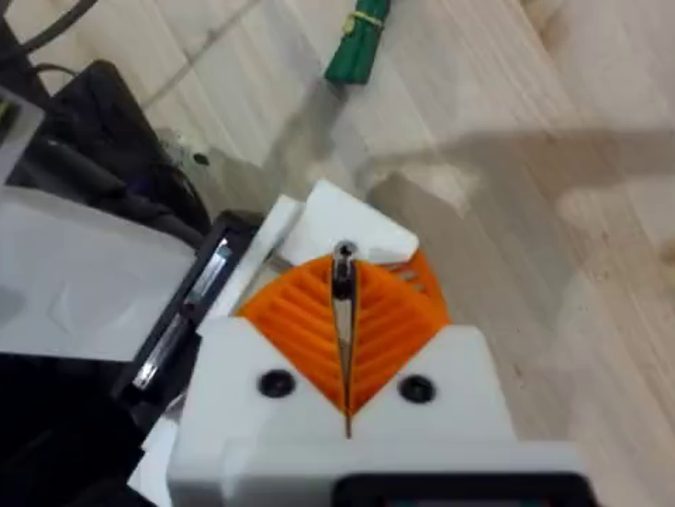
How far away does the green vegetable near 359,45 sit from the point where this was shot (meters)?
Around 0.353 meters
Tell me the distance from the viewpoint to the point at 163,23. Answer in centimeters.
Around 40.9 centimeters
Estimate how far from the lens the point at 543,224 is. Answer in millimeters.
Around 364 millimeters
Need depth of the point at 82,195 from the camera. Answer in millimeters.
Around 231 millimeters
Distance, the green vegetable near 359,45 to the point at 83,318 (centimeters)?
Around 25.7 centimeters
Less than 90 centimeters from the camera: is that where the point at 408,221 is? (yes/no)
Yes
